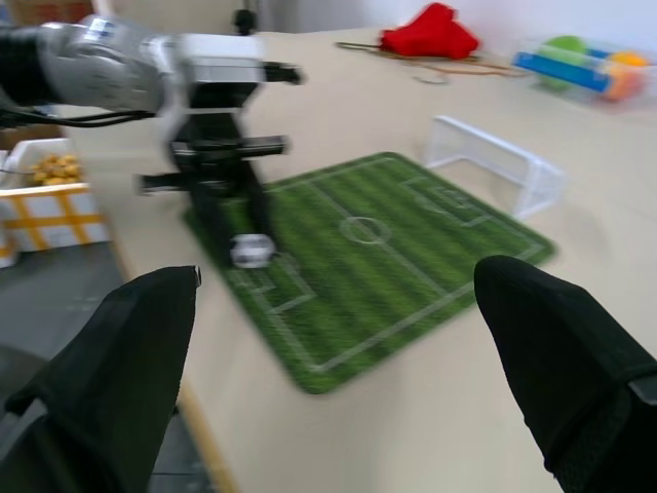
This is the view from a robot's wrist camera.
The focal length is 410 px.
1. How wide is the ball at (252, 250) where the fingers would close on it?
about 28 millimetres
